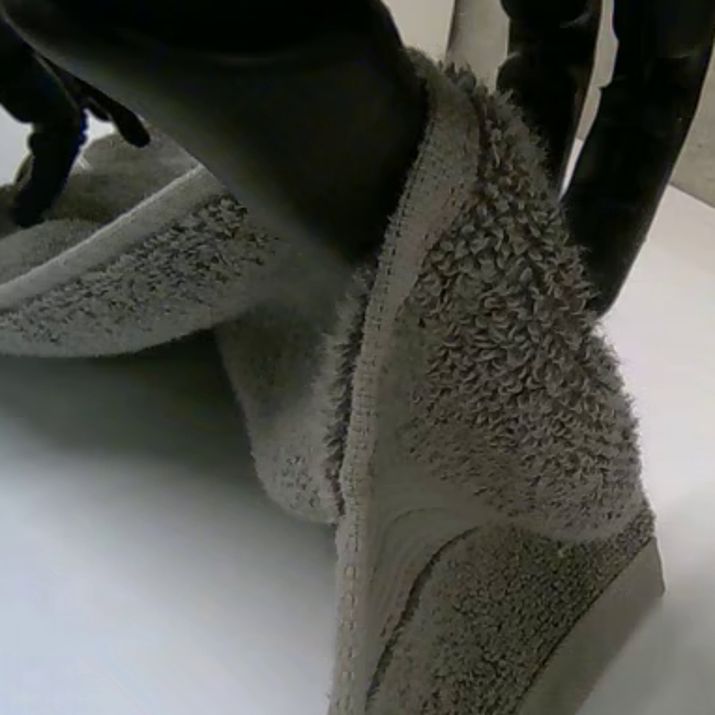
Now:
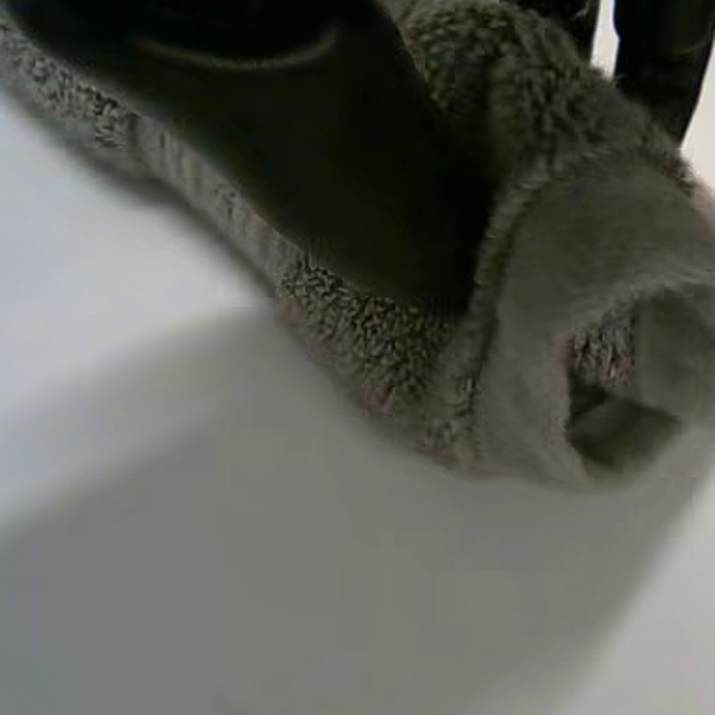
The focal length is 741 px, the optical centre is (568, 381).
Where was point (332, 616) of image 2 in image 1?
out of view
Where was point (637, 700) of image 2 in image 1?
out of view
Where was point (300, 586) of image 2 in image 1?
out of view
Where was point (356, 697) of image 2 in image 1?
out of view
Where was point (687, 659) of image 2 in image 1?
out of view
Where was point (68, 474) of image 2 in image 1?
out of view
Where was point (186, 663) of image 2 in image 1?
out of view
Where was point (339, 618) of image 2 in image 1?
out of view
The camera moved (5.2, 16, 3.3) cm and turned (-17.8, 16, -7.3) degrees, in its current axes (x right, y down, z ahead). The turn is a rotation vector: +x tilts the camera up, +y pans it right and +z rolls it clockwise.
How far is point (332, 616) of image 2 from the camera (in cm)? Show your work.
Match in image 1: out of view, so can't triangulate
Estimated depth: about 21.0 cm
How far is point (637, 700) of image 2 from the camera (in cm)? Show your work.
Match in image 1: out of view, so can't triangulate
Estimated depth: about 23.5 cm
